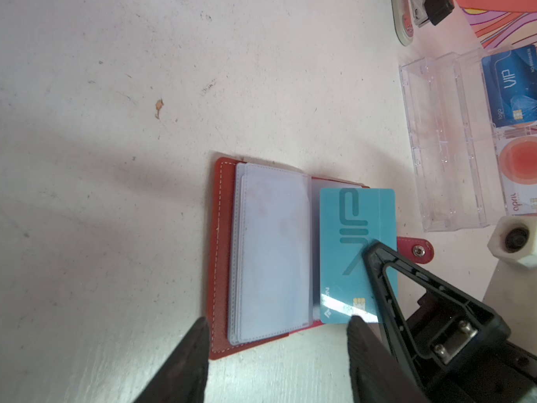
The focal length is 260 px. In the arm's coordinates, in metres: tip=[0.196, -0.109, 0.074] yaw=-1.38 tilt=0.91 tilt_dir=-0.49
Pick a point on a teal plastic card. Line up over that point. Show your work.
Teal plastic card: pixel (348, 237)
Going straight down, the gripper lands at: (200, 301)
Offset right in the image: about 0.093 m
Offset up in the image: about 0.032 m
Image right, in the arm's axes = (cos(yaw), sin(yaw)) = (cos(-1.38), sin(-1.38)) = (0.190, -0.982)
Image up, in the arm's axes = (-sin(yaw), cos(yaw)) = (0.982, 0.190)
Move = offset right * image right + offset up * image up = 0.093 * (0.190, -0.982) + 0.032 * (0.982, 0.190) = (0.049, -0.085) m
Target = tip + move = (0.196, -0.109) + (0.049, -0.085) = (0.245, -0.194) m
Distance to move = sqrt(0.049^2 + (-0.085)^2) = 0.098 m
Lined up already (within 0.02 m)? 0.098 >= 0.02, so no
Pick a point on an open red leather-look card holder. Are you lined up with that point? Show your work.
Open red leather-look card holder: pixel (222, 257)
Going straight down, the gripper lands at: (200, 301)
Offset right in the image: about 0.009 m
Offset up in the image: about 0.023 m
Image right, in the arm's axes = (cos(yaw), sin(yaw)) = (cos(-1.38), sin(-1.38)) = (0.190, -0.982)
Image up, in the arm's axes = (-sin(yaw), cos(yaw)) = (0.982, 0.190)
Move = offset right * image right + offset up * image up = 0.009 * (0.190, -0.982) + 0.023 * (0.982, 0.190) = (0.024, -0.004) m
Target = tip + move = (0.196, -0.109) + (0.024, -0.004) = (0.220, -0.113) m
Distance to move = sqrt(0.024^2 + (-0.004)^2) = 0.024 m
Lined up (within 0.02 m)? 0.024 >= 0.02, so no
